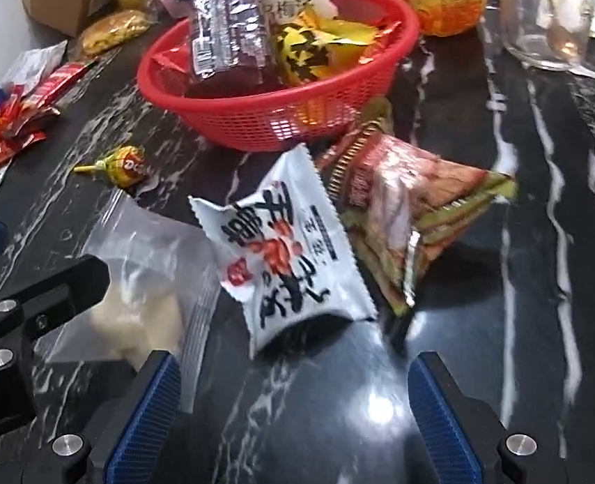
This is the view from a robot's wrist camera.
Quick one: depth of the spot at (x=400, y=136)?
24.9 cm

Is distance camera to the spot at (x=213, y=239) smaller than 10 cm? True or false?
false

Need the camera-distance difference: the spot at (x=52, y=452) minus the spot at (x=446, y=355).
-9.4 cm

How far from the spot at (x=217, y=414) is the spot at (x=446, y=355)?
9.7 cm

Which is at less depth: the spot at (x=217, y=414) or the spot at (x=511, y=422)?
the spot at (x=511, y=422)

